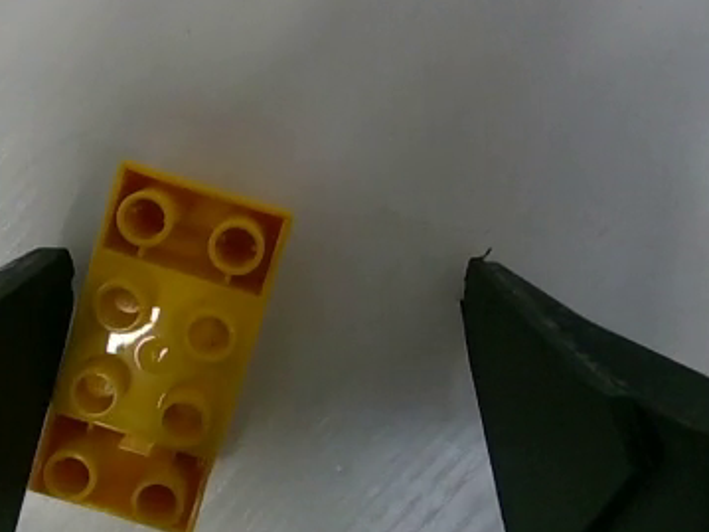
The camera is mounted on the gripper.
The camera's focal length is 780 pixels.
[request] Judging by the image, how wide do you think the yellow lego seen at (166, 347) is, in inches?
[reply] Best guess: 1.2 inches.
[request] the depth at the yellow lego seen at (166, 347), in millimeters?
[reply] The depth is 135 millimeters.
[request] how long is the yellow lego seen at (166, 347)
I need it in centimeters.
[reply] I make the yellow lego seen at (166, 347) about 6.1 centimeters.
